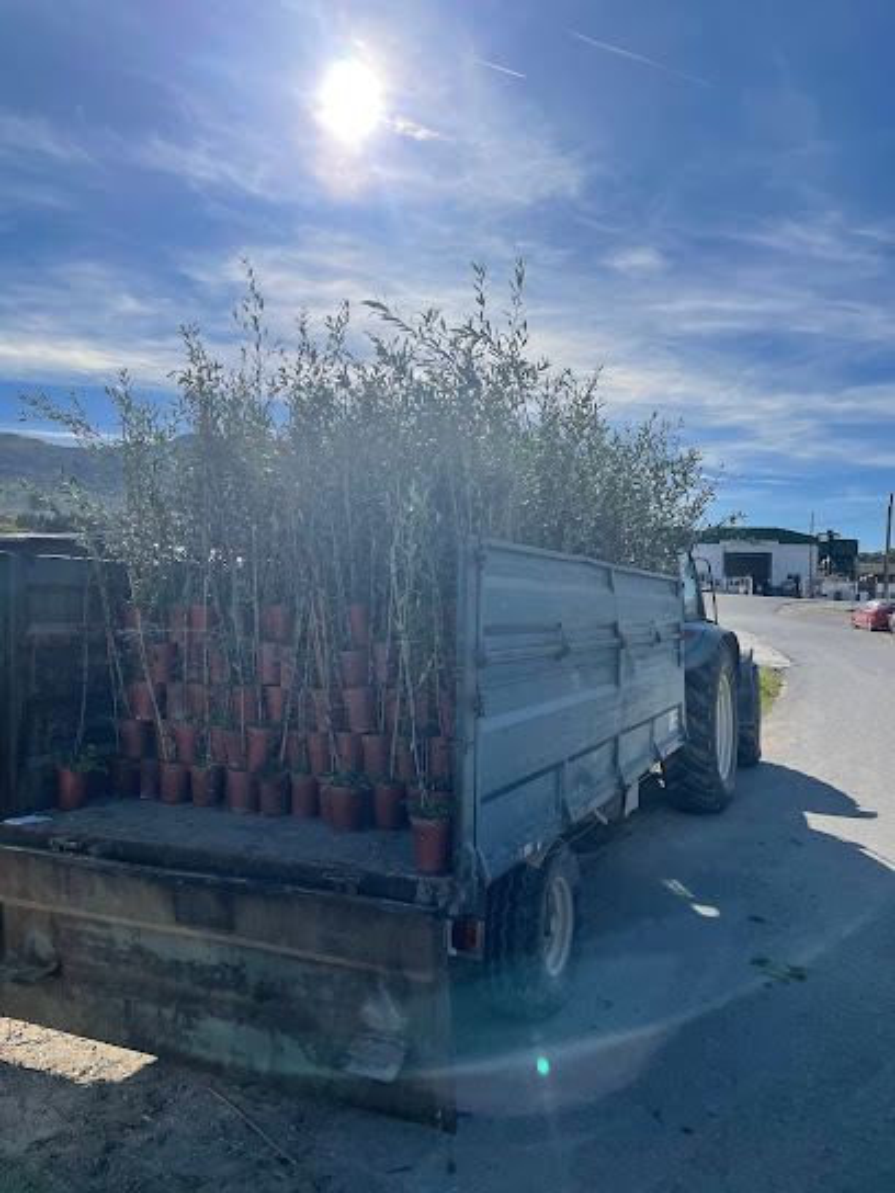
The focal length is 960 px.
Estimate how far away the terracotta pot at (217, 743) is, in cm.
401.6
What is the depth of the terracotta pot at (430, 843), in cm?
319.1
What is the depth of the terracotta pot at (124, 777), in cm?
414.8
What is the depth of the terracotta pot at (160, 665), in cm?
409.8
